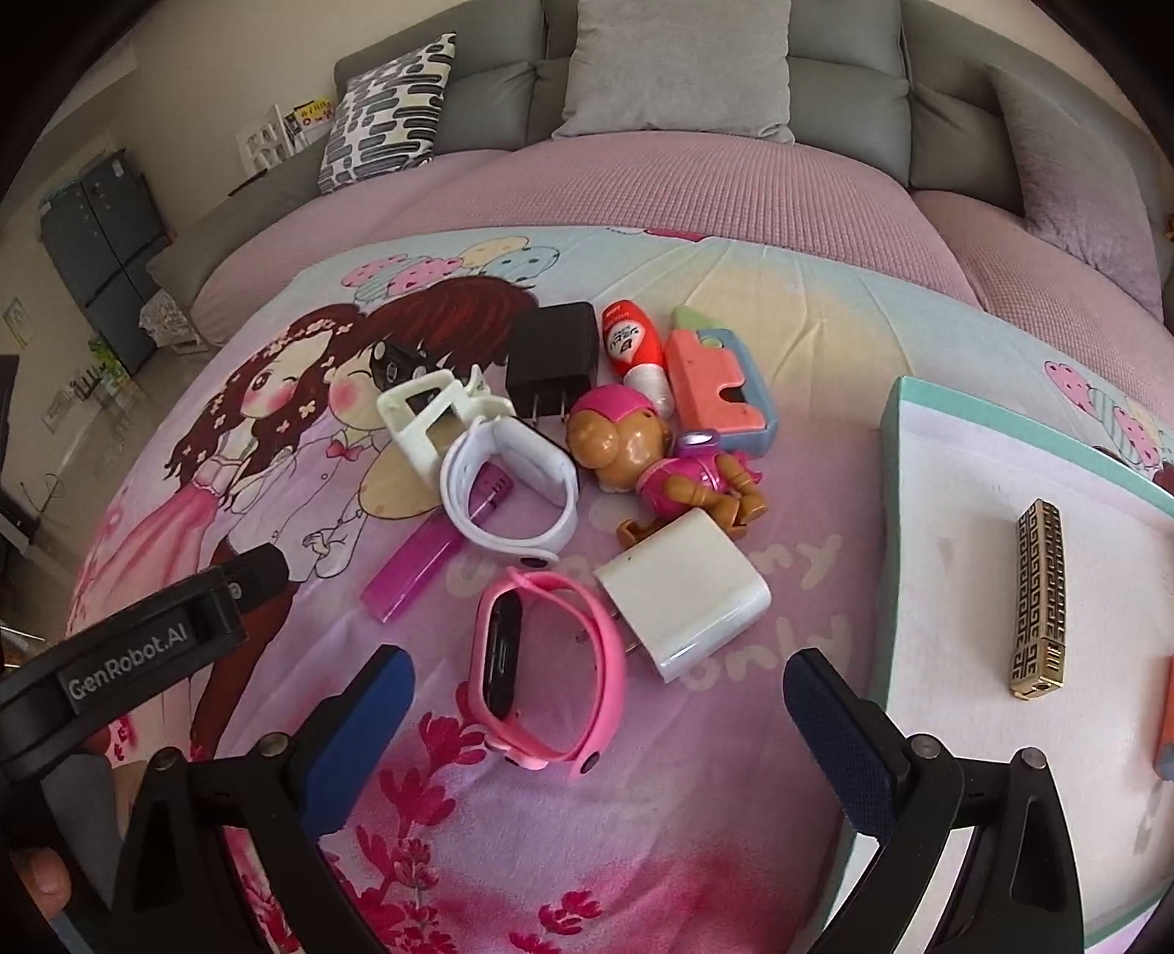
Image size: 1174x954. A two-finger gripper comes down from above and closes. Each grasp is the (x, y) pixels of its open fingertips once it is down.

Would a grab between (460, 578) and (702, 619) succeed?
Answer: No

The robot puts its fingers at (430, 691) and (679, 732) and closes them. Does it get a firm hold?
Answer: Yes

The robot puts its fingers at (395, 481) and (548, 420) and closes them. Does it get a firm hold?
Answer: Yes

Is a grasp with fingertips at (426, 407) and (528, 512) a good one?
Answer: Yes

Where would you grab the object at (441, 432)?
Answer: [[418, 530], [550, 416]]

